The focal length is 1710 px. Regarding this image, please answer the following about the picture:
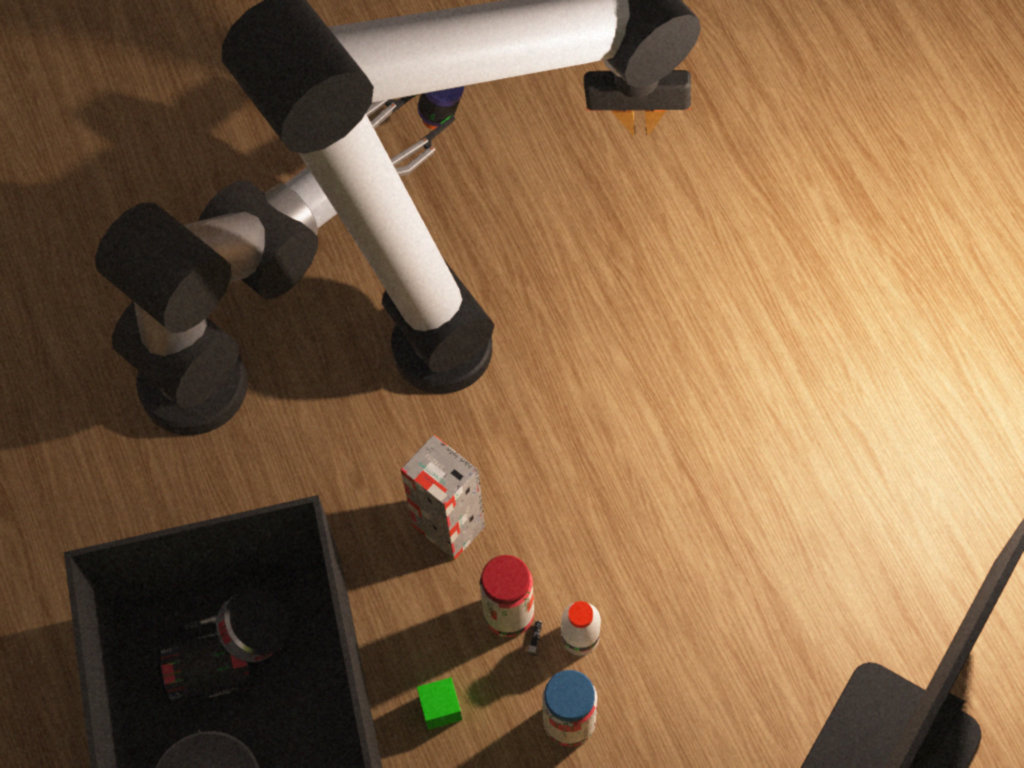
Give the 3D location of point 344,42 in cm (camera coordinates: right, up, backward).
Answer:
(-16.0, 32.6, -163.8)

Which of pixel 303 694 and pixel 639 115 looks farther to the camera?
pixel 639 115

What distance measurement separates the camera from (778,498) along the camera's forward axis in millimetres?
2220

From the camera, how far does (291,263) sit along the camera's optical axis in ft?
7.362

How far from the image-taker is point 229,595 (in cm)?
218.2

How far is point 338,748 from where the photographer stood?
6.869 feet

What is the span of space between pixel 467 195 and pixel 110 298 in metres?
0.518

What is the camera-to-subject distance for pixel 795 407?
227.5cm

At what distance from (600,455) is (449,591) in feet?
0.884

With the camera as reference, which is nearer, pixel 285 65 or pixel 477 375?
pixel 285 65

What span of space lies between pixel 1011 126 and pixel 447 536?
1.024m

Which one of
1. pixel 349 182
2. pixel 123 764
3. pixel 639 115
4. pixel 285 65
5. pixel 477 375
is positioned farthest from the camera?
pixel 639 115

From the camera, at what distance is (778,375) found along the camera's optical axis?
7.531ft

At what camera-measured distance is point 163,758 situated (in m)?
2.045

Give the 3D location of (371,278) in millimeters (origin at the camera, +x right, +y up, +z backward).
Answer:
(-195, 146, -2376)

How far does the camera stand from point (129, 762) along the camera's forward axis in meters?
2.057

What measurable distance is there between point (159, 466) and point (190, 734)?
36.5 centimetres

